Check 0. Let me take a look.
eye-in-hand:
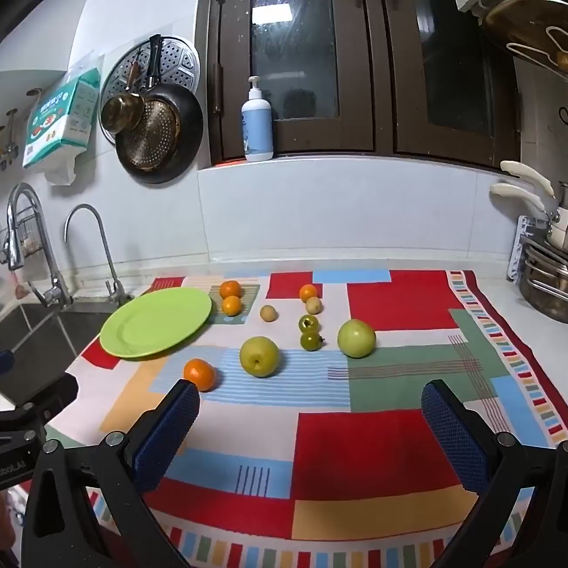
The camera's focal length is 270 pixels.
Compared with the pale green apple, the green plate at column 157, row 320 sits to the left in the photo.
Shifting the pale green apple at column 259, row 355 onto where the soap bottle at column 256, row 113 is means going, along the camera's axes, 4 centimeters left, 43 centimeters up and 12 centimeters forward.
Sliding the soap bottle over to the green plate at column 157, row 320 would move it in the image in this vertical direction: down.
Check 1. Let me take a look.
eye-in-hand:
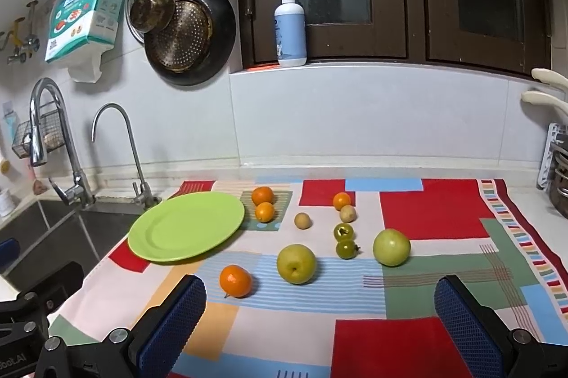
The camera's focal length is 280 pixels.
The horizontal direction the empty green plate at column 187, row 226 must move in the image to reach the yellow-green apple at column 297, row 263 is right.
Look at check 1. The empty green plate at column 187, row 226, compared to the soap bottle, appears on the left side in the image.
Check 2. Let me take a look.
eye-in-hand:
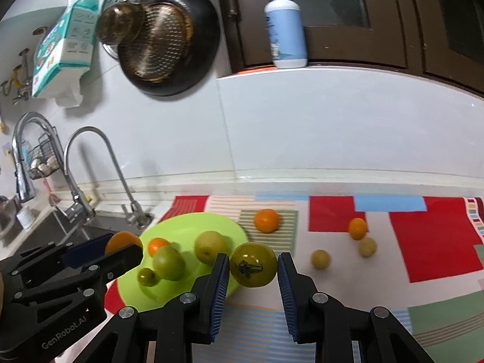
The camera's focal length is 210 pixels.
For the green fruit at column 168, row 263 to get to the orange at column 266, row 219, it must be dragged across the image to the right.
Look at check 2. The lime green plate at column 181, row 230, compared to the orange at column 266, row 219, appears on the left side in the image.
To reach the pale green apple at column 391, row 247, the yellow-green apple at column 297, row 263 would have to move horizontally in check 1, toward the right.
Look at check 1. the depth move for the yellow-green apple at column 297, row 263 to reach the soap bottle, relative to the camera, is farther
